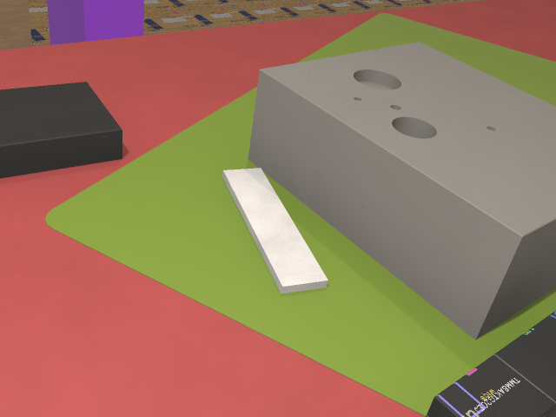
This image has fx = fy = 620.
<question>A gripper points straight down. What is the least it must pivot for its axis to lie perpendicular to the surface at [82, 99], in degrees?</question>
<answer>Approx. 0°</answer>
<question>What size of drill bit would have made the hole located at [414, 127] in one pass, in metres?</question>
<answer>Approx. 0.027 m</answer>
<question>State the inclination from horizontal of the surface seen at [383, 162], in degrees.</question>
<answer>Approx. 90°</answer>
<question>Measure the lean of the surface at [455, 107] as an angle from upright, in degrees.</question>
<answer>Approx. 90°</answer>
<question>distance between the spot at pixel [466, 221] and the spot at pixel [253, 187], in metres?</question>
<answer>Approx. 0.149 m</answer>
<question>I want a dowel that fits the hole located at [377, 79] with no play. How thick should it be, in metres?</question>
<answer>Approx. 0.033 m</answer>
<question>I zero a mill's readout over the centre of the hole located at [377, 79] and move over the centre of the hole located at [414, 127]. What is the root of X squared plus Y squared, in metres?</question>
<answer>Approx. 0.069 m</answer>
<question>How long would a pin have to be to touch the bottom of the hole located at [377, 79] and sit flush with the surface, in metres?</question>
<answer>Approx. 0.009 m</answer>
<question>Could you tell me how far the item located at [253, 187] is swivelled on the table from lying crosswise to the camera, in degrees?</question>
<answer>Approx. 70°</answer>
